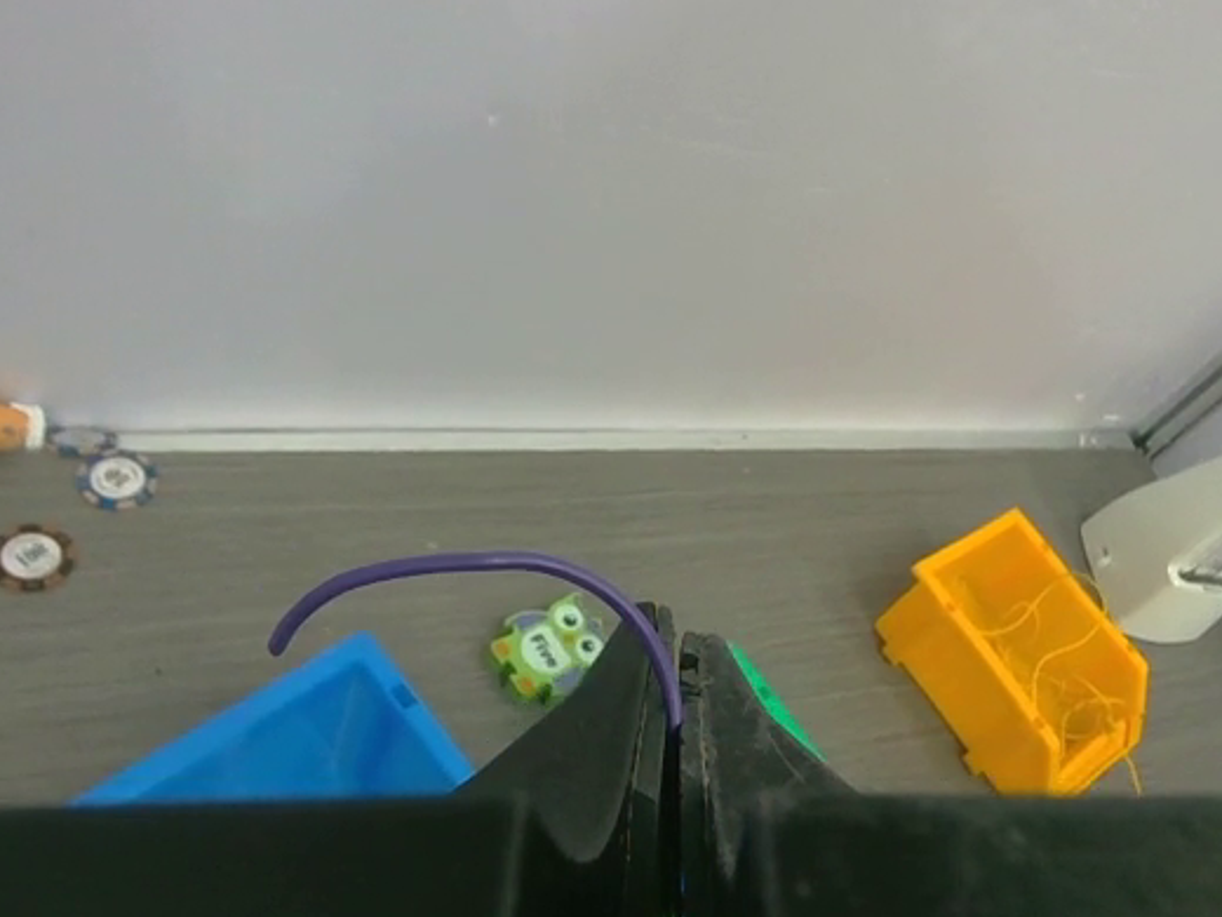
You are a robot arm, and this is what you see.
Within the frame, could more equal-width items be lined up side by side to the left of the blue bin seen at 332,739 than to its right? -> no
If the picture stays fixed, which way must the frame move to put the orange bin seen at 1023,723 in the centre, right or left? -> right
